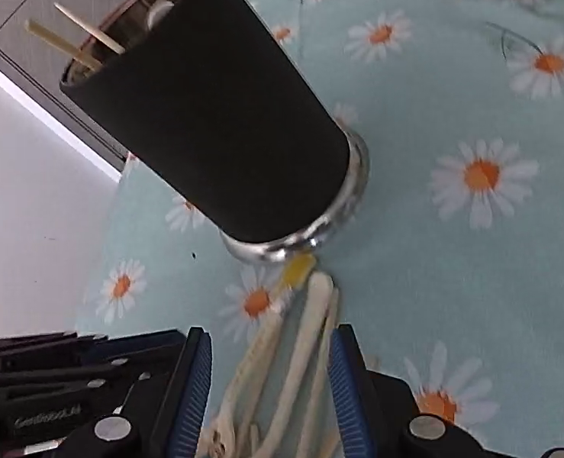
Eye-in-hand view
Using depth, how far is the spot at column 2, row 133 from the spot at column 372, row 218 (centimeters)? 160.5 centimeters
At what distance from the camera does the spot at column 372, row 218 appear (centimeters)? 27.5 centimeters
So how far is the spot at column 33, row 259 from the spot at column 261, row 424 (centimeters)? 148.6 centimeters
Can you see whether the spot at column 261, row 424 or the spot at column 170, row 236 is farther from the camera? the spot at column 170, row 236
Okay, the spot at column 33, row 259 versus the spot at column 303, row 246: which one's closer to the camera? the spot at column 303, row 246
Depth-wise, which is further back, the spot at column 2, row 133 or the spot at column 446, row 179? the spot at column 2, row 133
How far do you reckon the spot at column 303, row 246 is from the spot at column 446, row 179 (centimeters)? 9.6 centimeters
